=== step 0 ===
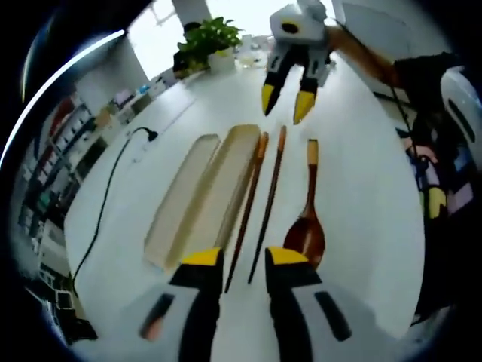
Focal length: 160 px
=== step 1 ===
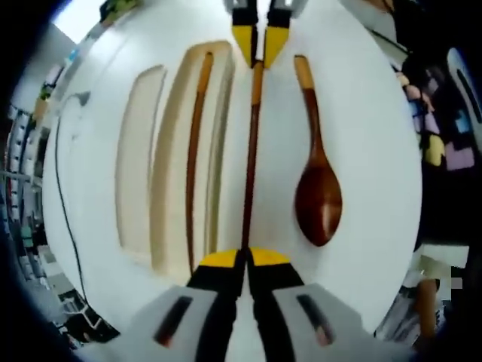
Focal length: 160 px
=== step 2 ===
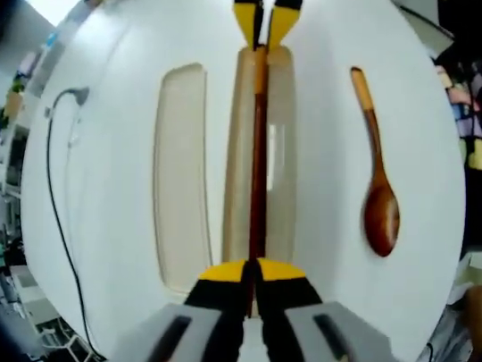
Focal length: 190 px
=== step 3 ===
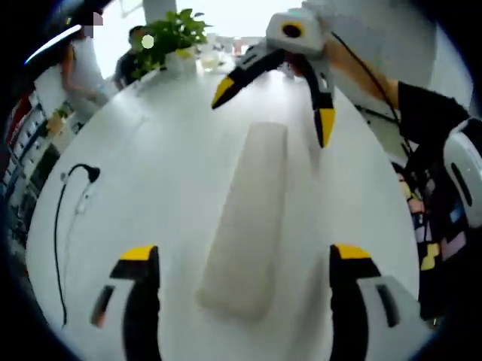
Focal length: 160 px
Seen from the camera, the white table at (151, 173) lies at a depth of 21.8 centimeters.
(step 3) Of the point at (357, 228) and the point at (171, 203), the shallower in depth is the point at (357, 228).
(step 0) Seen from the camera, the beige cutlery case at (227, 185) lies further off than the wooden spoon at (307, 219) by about 6.5 centimeters.
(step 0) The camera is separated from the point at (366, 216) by 13.0 centimeters.
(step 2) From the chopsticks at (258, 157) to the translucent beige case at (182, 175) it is 7.2 centimeters.
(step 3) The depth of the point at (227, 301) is 11.4 centimeters.
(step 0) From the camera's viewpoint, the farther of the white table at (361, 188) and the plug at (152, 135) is the plug.
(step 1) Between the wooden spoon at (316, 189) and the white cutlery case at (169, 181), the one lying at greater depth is the white cutlery case.
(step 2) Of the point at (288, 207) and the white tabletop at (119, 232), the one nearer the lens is the point at (288, 207).
